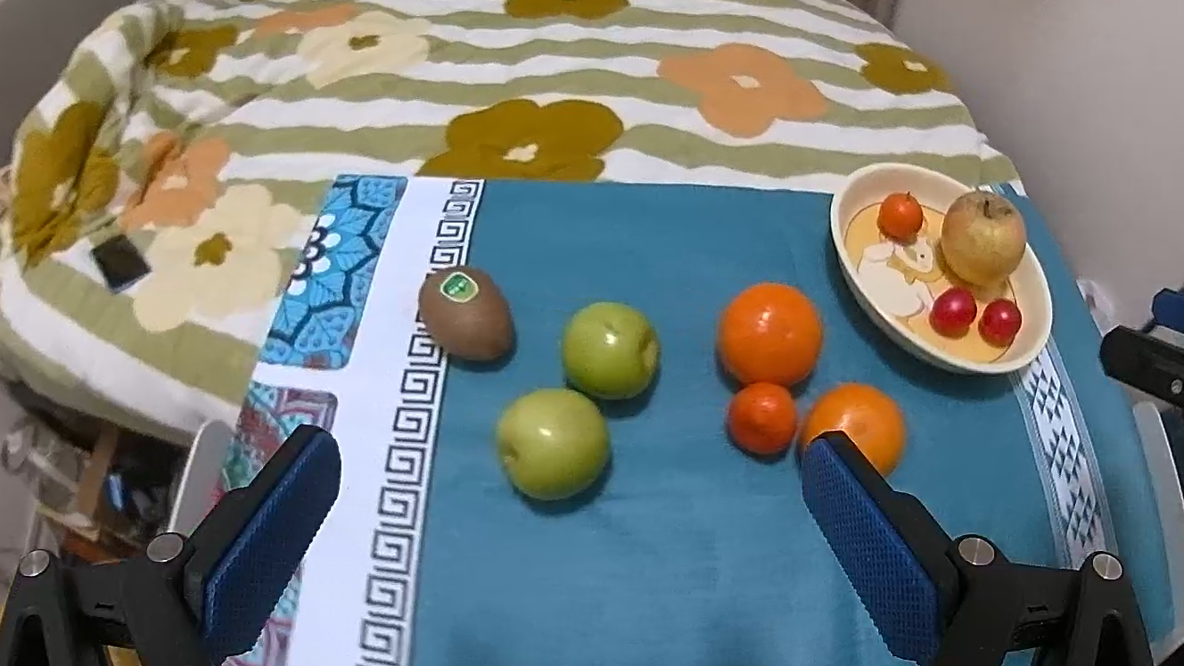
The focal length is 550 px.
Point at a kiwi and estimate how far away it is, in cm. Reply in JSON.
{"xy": [466, 314], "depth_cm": 30.2}
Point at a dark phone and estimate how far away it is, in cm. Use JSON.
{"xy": [119, 261], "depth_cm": 61.6}
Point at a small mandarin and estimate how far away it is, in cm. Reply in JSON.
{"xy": [760, 416], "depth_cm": 26.2}
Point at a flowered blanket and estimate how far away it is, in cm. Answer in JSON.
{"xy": [542, 85], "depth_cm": 84.6}
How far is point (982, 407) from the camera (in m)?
0.286
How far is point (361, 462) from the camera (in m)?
0.277
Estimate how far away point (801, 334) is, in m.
0.278
